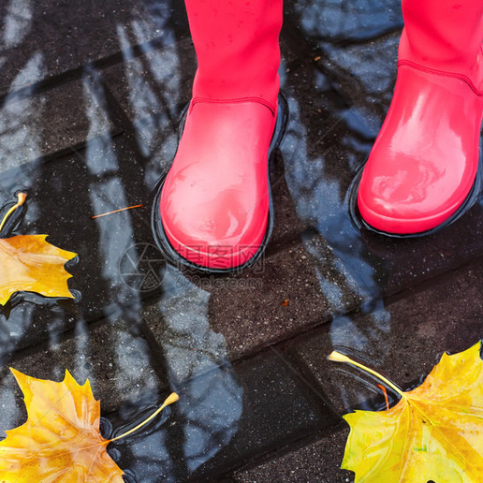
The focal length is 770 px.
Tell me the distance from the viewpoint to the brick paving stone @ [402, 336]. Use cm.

70.4cm

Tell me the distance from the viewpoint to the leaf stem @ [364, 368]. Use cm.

69.3cm

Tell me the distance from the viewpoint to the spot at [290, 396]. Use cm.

69.1cm

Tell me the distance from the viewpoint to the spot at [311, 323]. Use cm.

71.3cm

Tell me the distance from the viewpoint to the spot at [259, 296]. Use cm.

72.3cm

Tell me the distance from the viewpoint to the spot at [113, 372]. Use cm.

70.5cm

